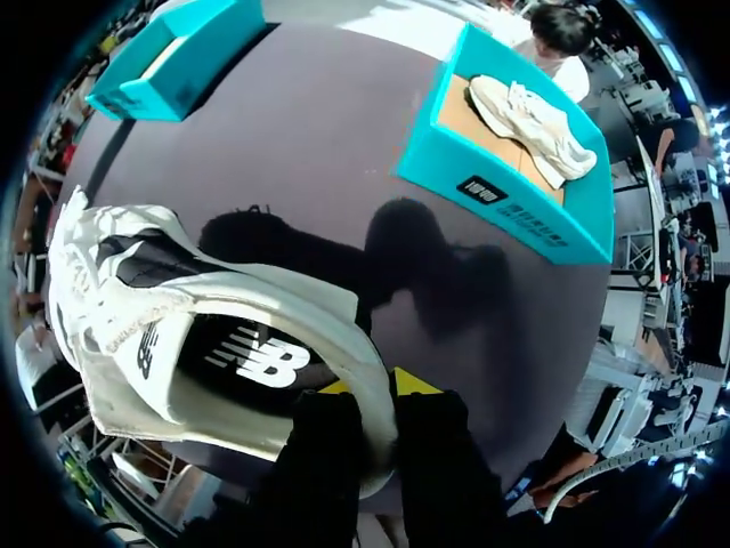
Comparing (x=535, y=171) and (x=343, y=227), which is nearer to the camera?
(x=343, y=227)

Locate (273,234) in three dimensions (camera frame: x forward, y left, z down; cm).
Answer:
(29.7, 14.5, -6.2)

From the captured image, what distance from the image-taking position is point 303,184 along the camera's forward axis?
11.91 inches

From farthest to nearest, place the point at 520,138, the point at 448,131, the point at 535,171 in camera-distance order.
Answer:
the point at 535,171 → the point at 520,138 → the point at 448,131

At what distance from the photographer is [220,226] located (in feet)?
0.920

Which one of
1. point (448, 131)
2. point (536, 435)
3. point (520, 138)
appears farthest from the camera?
point (536, 435)

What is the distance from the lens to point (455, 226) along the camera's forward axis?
1.141 ft

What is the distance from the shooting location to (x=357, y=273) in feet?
1.055

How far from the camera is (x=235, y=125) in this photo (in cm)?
27.2

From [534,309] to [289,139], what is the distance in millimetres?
510

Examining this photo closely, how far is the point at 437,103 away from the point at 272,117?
259mm

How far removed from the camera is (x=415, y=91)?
0.327m

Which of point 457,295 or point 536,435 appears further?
point 536,435

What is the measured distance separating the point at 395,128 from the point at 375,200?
0.429ft

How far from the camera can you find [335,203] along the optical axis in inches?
12.30

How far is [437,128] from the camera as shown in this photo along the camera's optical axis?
0.192 metres

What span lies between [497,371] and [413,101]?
1.639 ft

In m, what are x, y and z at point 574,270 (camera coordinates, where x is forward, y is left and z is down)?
(0.413, -0.435, -0.025)

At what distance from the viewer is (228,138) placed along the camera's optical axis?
0.272m

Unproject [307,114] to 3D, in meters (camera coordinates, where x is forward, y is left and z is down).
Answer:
(0.296, 0.115, -0.258)

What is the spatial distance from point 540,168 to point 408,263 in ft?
1.145

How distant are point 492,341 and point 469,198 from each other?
23.7 centimetres

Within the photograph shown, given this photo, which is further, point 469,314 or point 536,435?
point 536,435
